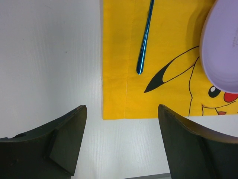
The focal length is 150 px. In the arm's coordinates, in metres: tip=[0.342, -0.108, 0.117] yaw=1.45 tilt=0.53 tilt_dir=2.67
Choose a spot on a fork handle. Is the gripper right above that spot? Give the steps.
Fork handle: pixel (144, 41)
Going straight down, the gripper lands at: (110, 79)
Gap right in the image ≈ 0.054 m
Gap up in the image ≈ 0.060 m
Image right, in the arm's axes = (cos(yaw), sin(yaw)) = (cos(1.45), sin(1.45)) = (0.121, 0.993)
Image up, in the arm's axes = (-sin(yaw), cos(yaw)) = (-0.993, 0.121)
Move = gap right × image right + gap up × image up = 0.054 × (0.121, 0.993) + 0.060 × (-0.993, 0.121) = (-0.053, 0.061) m
New position = tip + move = (0.342, -0.108) + (-0.053, 0.061) = (0.289, -0.047) m
Length of the move = √((-0.053)² + 0.061²) = 0.081 m
Lined up (within 0.02 m)? 0.081 ≥ 0.02, so no
